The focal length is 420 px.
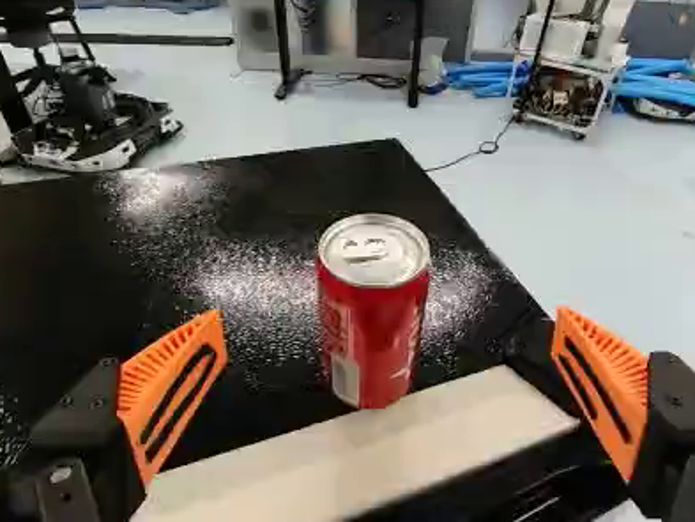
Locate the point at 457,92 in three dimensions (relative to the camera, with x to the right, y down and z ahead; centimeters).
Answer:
(80.1, -123.2, 295.8)

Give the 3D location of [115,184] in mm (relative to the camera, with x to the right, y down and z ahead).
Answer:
(-226, -76, 432)

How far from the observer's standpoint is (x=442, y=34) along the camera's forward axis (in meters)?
2.796

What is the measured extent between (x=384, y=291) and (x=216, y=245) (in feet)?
0.712

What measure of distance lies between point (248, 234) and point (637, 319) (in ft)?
4.791

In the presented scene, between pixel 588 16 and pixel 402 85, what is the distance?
1279mm

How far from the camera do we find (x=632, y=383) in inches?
4.97

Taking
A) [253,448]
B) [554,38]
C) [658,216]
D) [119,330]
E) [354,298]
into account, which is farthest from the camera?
[554,38]

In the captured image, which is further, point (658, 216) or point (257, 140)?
point (257, 140)

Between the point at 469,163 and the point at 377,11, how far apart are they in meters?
1.455

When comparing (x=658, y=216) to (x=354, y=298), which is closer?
(x=354, y=298)

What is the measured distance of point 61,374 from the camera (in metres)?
0.273

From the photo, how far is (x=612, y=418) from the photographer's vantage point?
130 mm

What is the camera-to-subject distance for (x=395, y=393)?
24.8 cm

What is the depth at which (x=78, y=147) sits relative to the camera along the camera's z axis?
6.306 ft

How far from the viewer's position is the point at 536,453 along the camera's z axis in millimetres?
234

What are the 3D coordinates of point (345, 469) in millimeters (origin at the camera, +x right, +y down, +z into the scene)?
(0, 108, 229)

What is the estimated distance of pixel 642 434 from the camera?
114mm

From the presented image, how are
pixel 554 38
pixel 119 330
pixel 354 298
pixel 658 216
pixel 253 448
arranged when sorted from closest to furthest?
pixel 354 298
pixel 253 448
pixel 119 330
pixel 658 216
pixel 554 38

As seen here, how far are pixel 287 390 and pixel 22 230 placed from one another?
0.924 feet

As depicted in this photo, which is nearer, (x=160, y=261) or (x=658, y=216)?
(x=160, y=261)

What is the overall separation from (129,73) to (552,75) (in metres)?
2.893

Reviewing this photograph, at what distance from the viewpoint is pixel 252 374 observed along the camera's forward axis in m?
0.275
